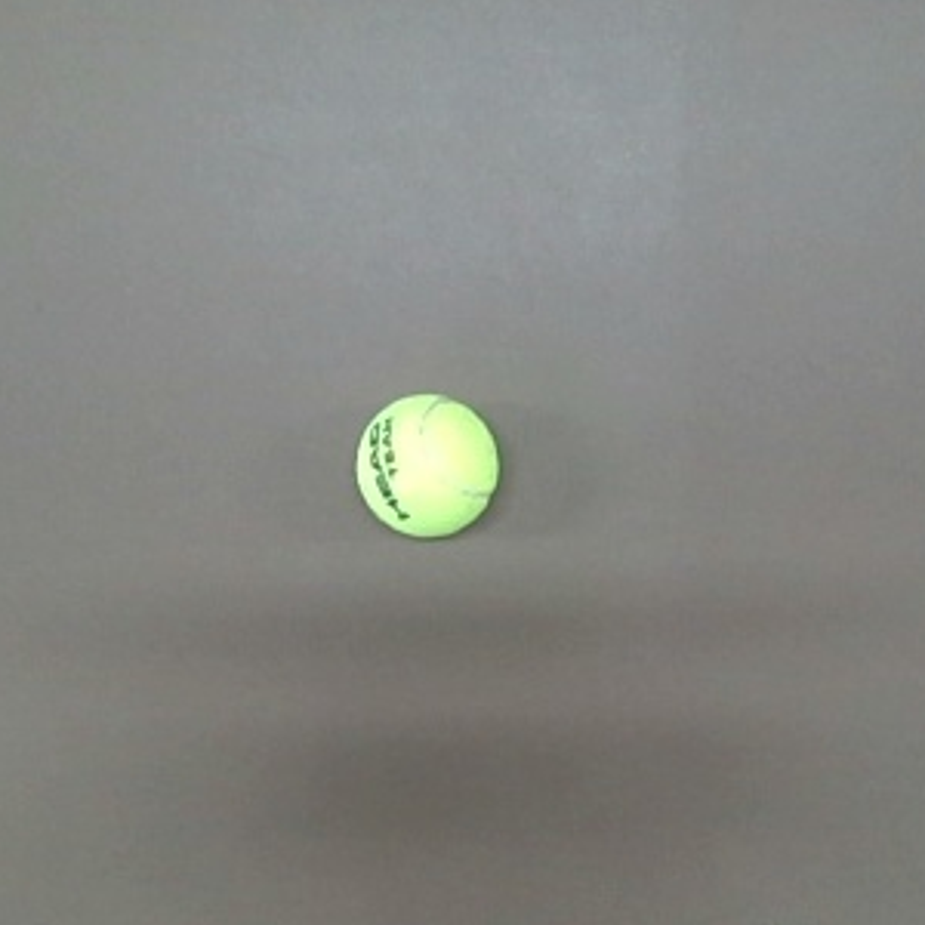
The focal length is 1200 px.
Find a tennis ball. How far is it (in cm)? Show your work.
Position in the image: (430, 467)
Edges: (428, 396), (428, 538)
Size in the image = 538 − 396 = 142 px
Actual size ≈ 6.5 cm
Depth = focal length × actual size ÷ size in the image = 1200 × 6.5 ÷ 142 = 54.9 cm
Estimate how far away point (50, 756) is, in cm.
62.1
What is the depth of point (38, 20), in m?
0.571
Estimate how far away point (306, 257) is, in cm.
58.4
